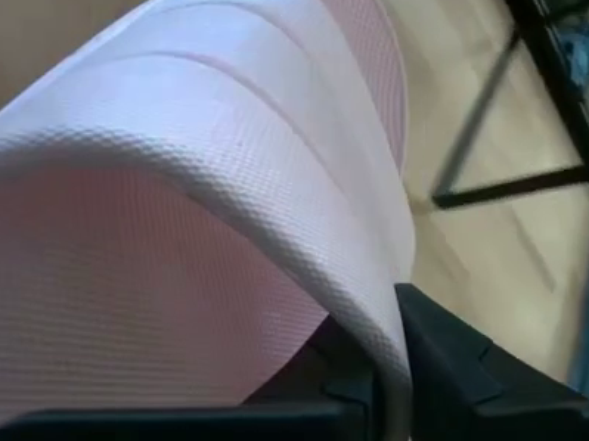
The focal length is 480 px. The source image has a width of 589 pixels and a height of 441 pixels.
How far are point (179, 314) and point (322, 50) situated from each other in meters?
0.08

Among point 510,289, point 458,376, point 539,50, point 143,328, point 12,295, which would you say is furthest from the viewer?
point 539,50

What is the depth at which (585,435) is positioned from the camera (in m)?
0.04

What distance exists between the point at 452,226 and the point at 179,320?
0.588 feet

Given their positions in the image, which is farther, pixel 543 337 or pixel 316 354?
pixel 543 337

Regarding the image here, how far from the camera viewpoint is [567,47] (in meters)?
0.38

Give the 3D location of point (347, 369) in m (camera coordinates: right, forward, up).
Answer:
(0.007, 0.066, -0.021)

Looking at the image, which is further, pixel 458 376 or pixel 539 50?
pixel 539 50

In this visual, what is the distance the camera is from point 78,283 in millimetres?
123

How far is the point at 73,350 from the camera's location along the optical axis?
12.3 cm

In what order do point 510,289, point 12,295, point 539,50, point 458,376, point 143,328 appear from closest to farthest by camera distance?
1. point 458,376
2. point 12,295
3. point 143,328
4. point 510,289
5. point 539,50

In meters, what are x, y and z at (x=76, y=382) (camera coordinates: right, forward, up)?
(-0.053, 0.124, -0.040)

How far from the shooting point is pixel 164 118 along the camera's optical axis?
0.213 ft

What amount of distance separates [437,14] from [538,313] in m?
0.21

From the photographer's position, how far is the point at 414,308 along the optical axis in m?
0.09

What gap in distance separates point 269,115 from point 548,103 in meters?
0.39

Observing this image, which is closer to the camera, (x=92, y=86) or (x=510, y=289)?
(x=92, y=86)

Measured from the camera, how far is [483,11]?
1.100 feet

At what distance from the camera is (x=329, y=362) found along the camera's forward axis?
0.07 m

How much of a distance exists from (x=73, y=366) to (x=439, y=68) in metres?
0.25

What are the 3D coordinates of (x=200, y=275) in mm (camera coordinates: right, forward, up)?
(-27, 144, -16)

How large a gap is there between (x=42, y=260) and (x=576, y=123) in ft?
1.44

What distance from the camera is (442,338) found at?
7.5cm
